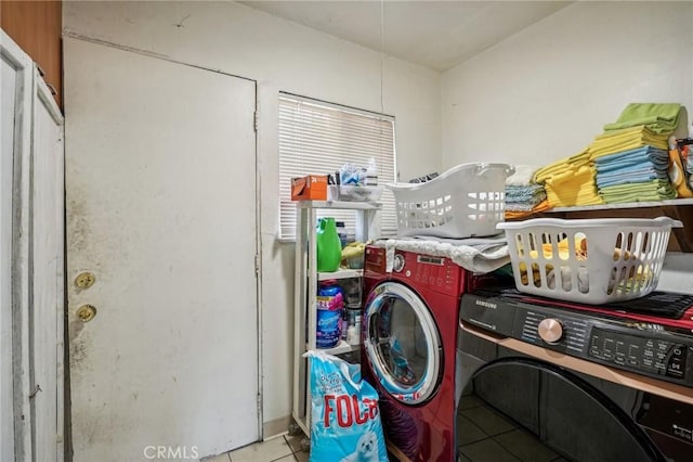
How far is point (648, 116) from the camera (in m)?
1.37
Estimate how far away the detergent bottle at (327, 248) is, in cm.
176.5
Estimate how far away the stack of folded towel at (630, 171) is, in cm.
132.1
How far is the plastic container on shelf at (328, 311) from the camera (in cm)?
172.5
